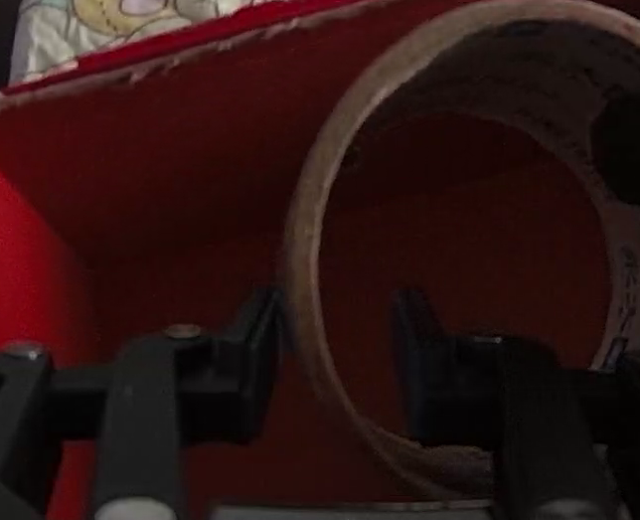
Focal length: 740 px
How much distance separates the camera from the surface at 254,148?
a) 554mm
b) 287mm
b

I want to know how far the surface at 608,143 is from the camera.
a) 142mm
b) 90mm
a

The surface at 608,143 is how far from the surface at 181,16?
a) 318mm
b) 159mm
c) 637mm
a

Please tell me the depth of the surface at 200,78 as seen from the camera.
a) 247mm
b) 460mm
a

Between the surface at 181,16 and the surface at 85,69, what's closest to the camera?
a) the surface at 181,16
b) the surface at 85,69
b

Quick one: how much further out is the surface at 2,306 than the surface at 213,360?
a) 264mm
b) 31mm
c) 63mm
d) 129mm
d

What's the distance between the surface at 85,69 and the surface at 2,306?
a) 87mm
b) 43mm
a

